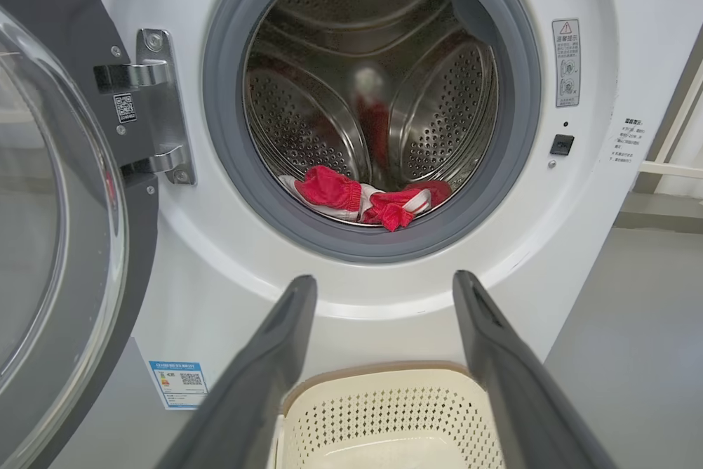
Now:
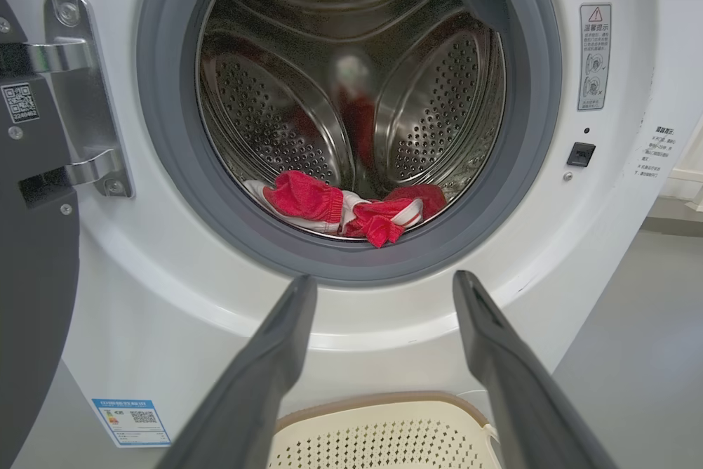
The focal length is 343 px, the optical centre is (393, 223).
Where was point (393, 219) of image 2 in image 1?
[405, 206]
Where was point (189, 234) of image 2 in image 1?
[237, 215]
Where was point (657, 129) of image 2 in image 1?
[626, 121]
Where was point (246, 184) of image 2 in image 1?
[280, 178]
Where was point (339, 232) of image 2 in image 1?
[358, 219]
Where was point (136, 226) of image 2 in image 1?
[196, 208]
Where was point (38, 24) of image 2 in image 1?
[133, 50]
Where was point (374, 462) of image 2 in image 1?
[390, 427]
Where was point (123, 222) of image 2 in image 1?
[187, 205]
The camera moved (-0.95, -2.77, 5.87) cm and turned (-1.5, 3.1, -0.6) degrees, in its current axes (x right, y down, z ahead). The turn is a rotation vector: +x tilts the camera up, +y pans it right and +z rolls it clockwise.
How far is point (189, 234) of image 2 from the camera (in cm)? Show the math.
Same point in image 1: (237, 215)
Lens distortion: small
Without the rotation = (237, 215) rotated by (1.5, -3.1, 0.6) degrees = (214, 204)
Parallax in y = 204 - 234 = -30 px
Pixels from centre = 204 - 223 = -19 px
Depth = (focal length · move down - pixels from centre · move ahead) / parallax = (343 · (-2.77) - (-19) · 5.87) / (-30) = (-950.11 - (-111.53)) / (-30) = -838.58 / (-30) = 28.0 cm
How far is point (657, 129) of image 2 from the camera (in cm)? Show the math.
Same point in image 1: (626, 121)
Lens distortion: too large to triangulate
Depth by eye ≈ 28.0 cm
